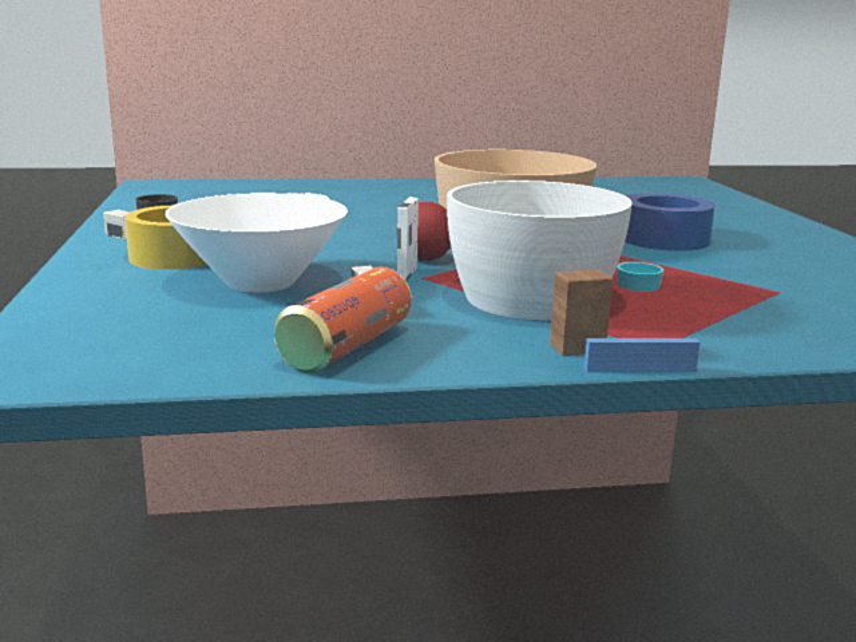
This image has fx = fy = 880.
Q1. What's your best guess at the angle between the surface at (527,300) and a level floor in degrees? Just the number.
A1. 71

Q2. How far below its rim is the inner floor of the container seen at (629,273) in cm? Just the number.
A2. 1.4

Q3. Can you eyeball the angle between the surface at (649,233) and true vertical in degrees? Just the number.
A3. 0

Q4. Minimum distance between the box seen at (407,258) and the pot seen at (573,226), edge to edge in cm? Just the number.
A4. 4.9

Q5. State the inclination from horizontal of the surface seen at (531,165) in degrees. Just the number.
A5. 83

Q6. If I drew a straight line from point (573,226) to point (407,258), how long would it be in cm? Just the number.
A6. 20.9

